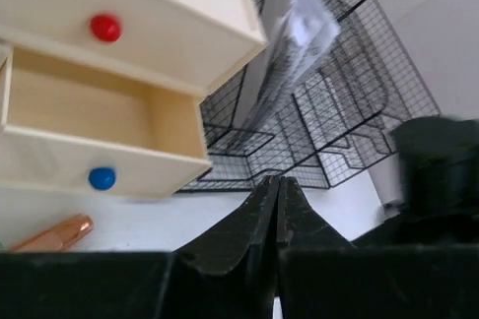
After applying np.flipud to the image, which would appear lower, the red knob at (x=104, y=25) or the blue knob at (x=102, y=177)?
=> the red knob
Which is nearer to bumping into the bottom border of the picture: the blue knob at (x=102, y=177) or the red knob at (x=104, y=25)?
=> the blue knob
